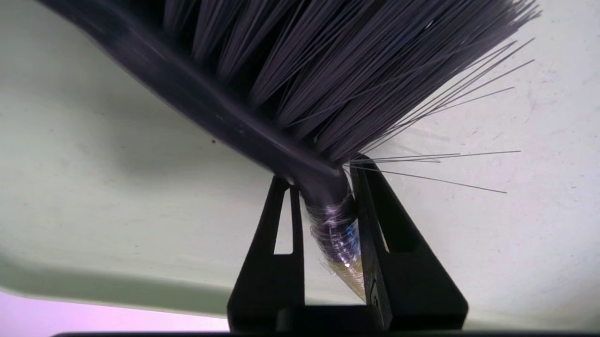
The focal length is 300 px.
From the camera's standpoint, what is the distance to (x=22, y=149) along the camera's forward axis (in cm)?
10.5

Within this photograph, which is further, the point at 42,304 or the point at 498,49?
the point at 42,304

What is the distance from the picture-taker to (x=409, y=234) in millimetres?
102

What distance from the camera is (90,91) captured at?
3.85 inches

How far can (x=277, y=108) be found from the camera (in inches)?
4.62

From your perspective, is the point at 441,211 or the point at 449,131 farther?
the point at 441,211

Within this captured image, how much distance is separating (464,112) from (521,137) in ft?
0.105

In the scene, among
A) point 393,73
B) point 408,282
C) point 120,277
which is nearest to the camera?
point 408,282

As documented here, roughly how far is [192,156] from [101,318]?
11.2cm

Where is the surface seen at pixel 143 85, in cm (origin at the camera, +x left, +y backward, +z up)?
(5.2, -10.0, 2.8)

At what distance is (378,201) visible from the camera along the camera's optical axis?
117mm

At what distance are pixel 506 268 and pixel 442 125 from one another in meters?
0.109

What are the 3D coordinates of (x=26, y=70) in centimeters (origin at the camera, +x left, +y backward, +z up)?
(8.4, -9.3, 3.1)

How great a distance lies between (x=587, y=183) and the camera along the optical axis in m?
0.144

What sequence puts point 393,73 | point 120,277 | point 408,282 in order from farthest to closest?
point 120,277, point 393,73, point 408,282

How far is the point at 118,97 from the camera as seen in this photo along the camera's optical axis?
0.327ft

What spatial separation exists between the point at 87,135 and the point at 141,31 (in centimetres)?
4.1

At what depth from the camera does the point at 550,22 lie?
0.338 ft

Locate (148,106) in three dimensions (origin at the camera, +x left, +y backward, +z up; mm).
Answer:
(51, -102, 22)

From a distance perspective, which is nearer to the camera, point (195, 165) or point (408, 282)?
point (408, 282)

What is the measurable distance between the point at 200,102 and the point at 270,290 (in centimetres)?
6.8

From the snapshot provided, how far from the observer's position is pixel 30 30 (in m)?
0.088

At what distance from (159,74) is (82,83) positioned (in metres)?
0.023
